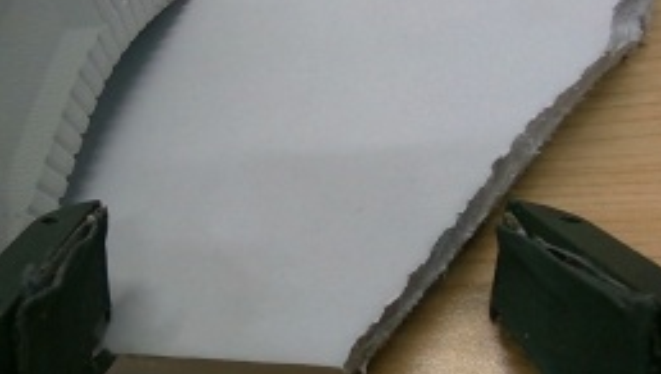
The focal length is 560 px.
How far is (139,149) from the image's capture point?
0.13 meters

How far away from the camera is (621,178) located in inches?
4.89

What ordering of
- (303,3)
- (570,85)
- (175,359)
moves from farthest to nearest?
(303,3) > (570,85) > (175,359)

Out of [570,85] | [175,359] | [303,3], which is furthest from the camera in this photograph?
[303,3]

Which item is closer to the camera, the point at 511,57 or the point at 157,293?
the point at 157,293

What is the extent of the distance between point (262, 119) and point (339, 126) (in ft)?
0.06

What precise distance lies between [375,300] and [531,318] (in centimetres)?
2.4

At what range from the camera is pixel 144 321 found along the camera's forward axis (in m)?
0.10

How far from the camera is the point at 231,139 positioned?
12.6cm

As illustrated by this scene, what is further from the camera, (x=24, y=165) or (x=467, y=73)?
(x=467, y=73)

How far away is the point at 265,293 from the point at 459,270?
0.04 m

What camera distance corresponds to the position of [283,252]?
0.10 meters

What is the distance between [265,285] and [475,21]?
0.08 metres

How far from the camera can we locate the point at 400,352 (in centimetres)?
10.8

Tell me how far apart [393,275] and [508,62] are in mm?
55

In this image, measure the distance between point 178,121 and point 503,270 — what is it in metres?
0.08

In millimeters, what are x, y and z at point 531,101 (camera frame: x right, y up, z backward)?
(39, 17, -116)

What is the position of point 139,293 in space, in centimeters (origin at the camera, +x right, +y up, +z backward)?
(-3.7, -2.1, -10.5)

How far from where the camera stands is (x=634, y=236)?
0.12 m

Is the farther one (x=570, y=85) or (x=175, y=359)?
(x=570, y=85)

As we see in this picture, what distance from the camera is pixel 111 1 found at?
0.412ft

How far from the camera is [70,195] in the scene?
123 millimetres

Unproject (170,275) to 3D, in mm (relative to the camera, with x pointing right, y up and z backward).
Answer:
(-32, -17, -106)
